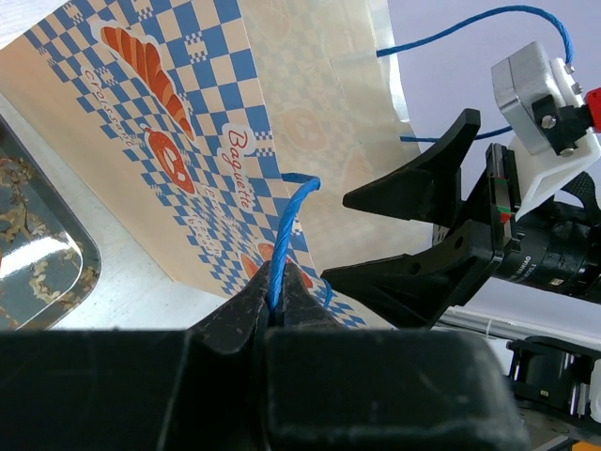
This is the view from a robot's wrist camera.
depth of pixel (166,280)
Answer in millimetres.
449 mm
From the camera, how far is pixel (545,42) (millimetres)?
483 mm
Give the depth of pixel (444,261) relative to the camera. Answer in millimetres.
189 mm
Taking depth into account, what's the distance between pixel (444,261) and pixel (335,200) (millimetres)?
216 mm
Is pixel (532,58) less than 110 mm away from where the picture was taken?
No
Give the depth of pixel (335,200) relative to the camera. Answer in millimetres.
398 mm
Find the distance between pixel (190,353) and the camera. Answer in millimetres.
40 mm
